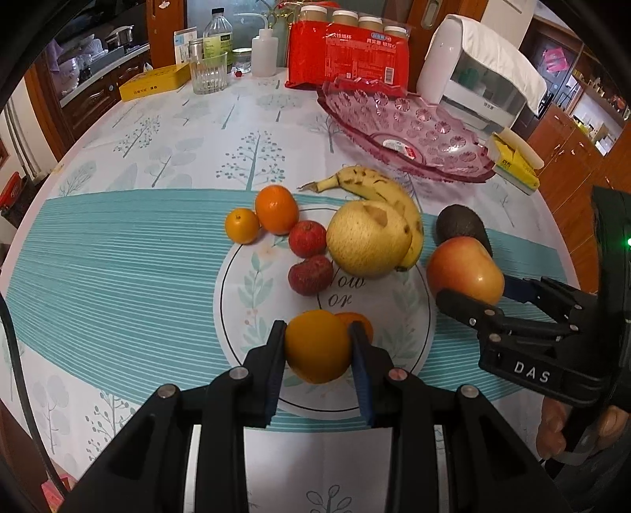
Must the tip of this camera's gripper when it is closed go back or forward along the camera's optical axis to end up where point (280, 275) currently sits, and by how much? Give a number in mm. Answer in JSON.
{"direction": "forward", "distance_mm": 80}

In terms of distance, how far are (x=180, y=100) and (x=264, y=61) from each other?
0.693 feet

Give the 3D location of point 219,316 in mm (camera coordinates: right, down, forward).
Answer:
(-78, 40, 187)

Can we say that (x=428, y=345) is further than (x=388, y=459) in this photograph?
Yes

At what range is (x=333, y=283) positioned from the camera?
0.704 feet

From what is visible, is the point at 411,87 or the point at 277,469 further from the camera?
the point at 411,87

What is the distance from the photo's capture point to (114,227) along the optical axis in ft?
0.679

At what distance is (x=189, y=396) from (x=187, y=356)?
0.390ft

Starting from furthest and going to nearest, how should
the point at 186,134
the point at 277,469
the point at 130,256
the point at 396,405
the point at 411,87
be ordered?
the point at 411,87 > the point at 186,134 > the point at 130,256 > the point at 277,469 > the point at 396,405

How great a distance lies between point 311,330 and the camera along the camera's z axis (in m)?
0.101

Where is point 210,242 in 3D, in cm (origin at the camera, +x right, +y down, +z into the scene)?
(-9.9, -2.3, 21.6)

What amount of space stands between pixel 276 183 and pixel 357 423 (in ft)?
0.830

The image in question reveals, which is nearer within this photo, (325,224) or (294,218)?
(294,218)

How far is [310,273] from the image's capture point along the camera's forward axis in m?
0.182

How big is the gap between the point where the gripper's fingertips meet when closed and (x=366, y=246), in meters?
0.077

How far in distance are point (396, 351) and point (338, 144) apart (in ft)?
0.924

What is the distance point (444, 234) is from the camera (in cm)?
22.6

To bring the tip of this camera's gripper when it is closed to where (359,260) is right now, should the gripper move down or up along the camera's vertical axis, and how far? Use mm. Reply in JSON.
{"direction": "up", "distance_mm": 40}

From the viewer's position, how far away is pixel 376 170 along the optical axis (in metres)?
0.301

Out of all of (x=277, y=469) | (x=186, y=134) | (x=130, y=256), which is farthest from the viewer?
(x=186, y=134)

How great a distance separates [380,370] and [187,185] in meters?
0.275

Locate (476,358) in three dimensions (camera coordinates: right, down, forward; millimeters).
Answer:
(169, 95, 197)

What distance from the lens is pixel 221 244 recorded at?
217 millimetres

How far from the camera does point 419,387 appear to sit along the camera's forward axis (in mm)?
66

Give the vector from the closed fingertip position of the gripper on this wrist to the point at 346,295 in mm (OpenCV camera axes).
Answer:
(28, -10, 81)

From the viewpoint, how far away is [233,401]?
6.2cm

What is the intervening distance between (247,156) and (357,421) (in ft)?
1.027
